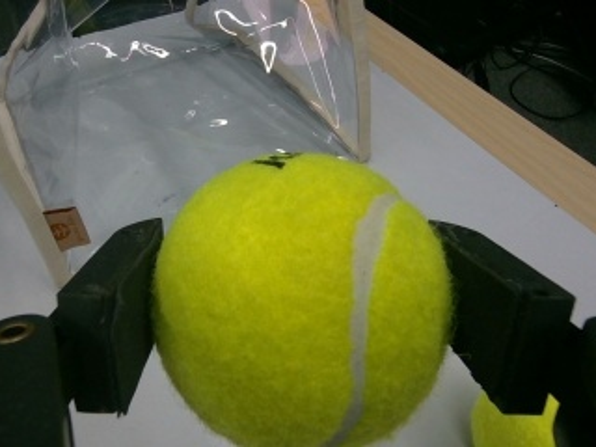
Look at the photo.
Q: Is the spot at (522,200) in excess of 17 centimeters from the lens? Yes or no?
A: yes
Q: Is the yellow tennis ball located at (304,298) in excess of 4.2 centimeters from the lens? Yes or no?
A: yes
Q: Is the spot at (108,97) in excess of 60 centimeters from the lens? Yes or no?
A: no
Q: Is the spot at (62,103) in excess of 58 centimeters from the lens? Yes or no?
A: no
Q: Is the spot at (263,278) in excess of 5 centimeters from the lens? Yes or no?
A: yes
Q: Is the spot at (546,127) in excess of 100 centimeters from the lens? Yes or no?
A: yes
